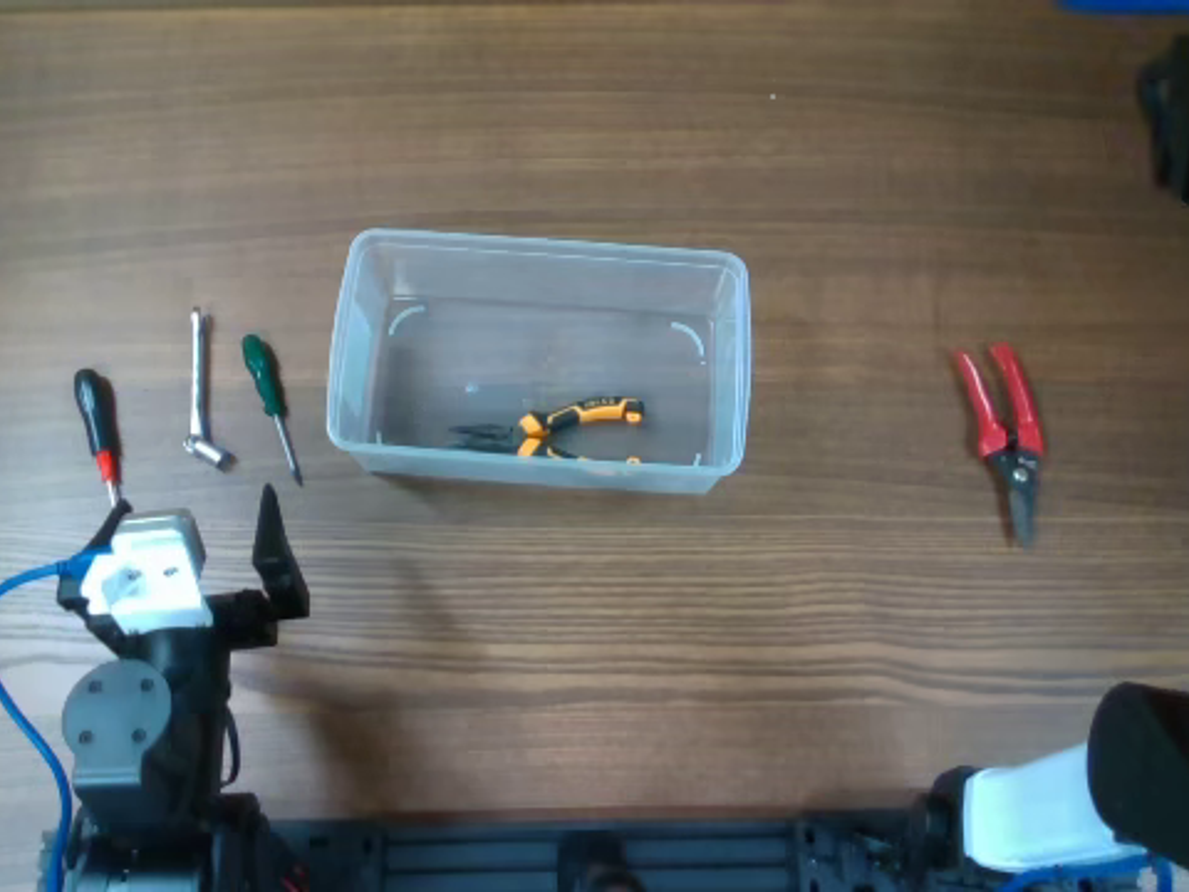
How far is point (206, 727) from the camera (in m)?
0.661
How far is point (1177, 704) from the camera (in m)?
0.466
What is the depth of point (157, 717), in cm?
58.1
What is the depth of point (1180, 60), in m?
0.485
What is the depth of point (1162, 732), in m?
0.449
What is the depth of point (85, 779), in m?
0.565
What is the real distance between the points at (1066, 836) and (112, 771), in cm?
47.9
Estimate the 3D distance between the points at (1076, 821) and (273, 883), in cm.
47.6
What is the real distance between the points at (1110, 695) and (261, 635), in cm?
48.4
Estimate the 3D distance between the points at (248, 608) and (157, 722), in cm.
11.5
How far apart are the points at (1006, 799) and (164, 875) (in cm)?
46.8
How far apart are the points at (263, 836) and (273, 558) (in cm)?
17.5
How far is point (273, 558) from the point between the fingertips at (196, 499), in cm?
9.9
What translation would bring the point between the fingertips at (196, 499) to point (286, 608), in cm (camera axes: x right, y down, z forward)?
6.6, 7.0, -2.5
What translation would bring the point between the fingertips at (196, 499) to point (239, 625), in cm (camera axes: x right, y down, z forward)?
4.4, 7.6, -5.7
